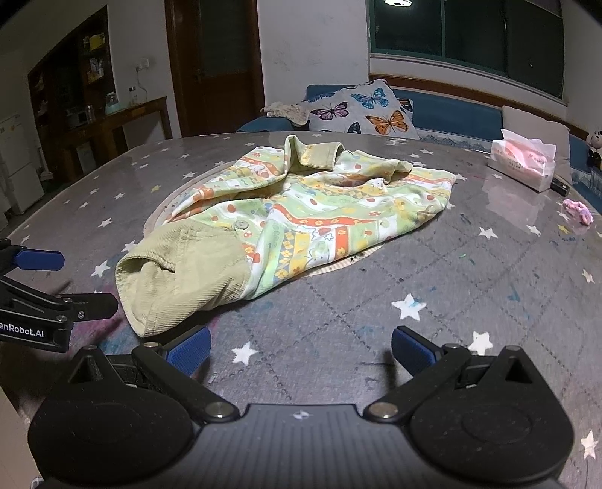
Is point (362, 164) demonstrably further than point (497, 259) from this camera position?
Yes

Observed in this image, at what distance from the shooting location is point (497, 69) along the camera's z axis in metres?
1.657

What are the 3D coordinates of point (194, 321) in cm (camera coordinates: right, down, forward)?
(-7.6, 4.3, 18.3)

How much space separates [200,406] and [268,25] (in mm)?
2276

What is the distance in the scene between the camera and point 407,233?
252 millimetres

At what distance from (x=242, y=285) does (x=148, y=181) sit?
0.364 metres

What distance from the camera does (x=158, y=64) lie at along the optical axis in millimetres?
1809

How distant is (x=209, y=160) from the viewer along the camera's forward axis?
47.2 centimetres

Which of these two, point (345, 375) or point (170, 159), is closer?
point (345, 375)

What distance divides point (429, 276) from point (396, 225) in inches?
2.41

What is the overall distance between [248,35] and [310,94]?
0.833 m

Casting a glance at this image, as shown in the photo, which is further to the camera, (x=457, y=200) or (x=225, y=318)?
(x=457, y=200)

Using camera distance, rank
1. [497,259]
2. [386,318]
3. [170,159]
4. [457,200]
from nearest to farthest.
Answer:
[386,318], [497,259], [457,200], [170,159]

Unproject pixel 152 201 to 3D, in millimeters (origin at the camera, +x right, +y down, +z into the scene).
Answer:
(-211, -83, 350)

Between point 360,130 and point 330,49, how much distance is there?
0.797 meters

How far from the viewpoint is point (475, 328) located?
0.161 metres

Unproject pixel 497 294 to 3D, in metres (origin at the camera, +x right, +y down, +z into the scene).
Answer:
(0.157, 0.028, 0.182)

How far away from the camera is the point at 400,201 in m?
0.276

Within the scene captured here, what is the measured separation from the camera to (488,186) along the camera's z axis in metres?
0.348

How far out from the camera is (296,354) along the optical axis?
16.1 centimetres

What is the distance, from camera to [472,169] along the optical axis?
400mm

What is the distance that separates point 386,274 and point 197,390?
0.577 feet

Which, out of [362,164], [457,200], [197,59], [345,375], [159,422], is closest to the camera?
[159,422]
